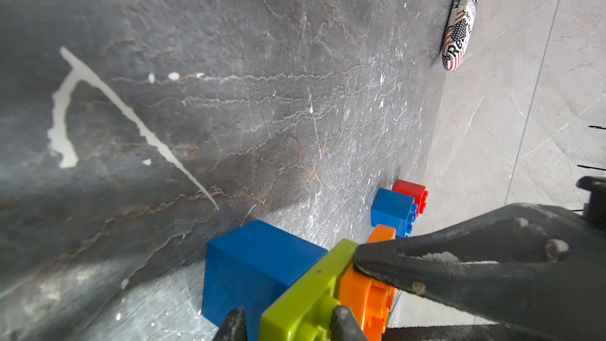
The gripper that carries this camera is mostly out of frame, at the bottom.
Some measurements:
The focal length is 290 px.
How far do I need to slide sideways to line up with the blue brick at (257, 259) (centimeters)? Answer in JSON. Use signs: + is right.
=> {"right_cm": -1.1}
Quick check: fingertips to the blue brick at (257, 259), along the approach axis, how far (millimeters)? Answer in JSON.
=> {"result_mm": 19}
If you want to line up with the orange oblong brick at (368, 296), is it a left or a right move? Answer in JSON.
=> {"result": "right"}
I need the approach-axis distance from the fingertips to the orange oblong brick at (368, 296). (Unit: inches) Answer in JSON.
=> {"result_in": 0.4}
